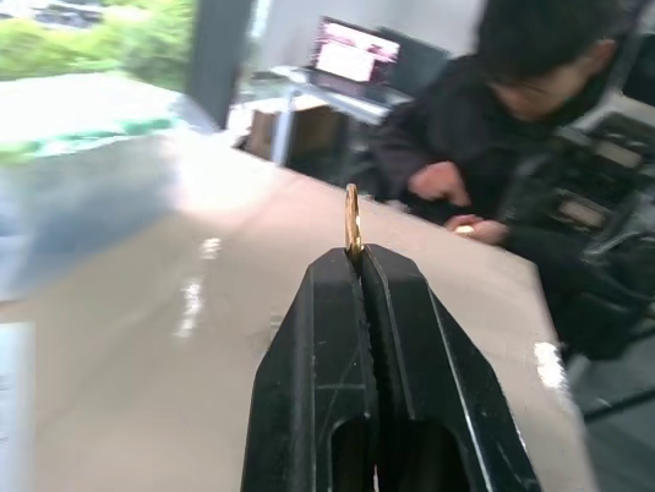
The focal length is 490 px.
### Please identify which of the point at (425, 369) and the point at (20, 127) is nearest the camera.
point at (425, 369)

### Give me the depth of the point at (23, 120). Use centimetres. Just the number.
36.7

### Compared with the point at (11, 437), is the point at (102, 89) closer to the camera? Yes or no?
No

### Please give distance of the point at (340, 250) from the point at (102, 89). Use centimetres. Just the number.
47.0

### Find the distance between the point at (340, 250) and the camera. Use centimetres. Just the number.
9.5

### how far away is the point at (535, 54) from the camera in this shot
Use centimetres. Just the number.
81.0

